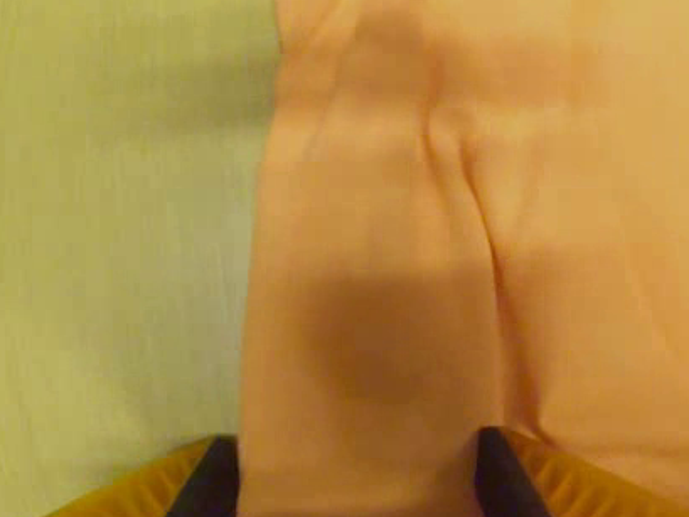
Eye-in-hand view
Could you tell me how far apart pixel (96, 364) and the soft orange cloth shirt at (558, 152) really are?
15.9 cm
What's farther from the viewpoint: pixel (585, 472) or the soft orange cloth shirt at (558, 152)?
the soft orange cloth shirt at (558, 152)
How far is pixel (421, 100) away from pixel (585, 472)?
12.6 cm
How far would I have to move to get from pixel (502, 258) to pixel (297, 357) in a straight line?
6.6 cm
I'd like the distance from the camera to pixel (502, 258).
14.8 cm
